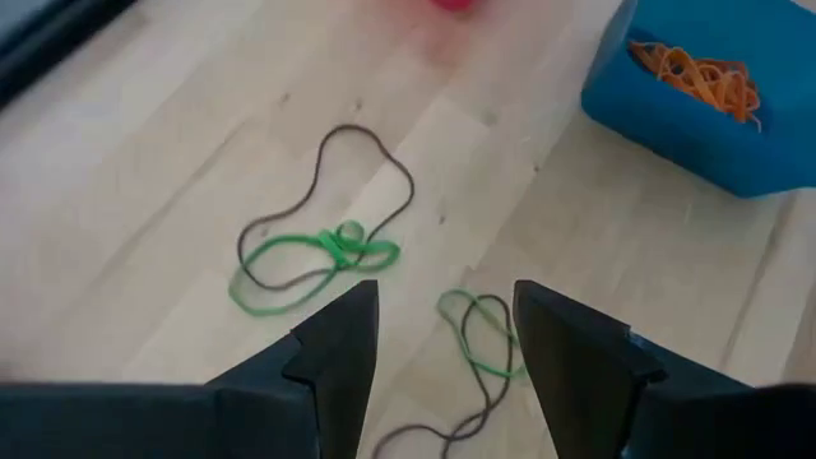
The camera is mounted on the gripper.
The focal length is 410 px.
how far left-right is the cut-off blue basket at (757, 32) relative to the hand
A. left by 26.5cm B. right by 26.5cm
B
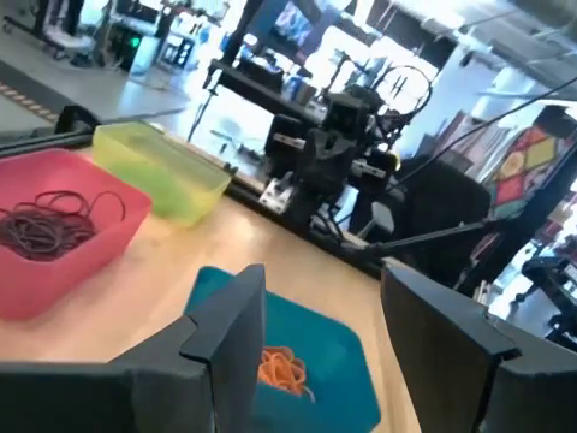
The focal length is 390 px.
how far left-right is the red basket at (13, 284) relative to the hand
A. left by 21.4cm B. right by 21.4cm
A
